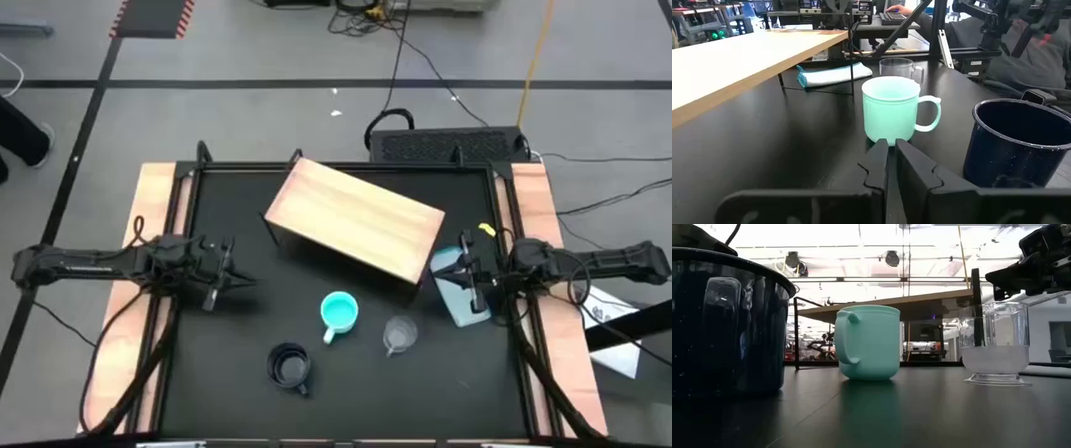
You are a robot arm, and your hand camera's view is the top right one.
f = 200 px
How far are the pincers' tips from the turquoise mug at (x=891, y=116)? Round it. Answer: roughly 7 inches
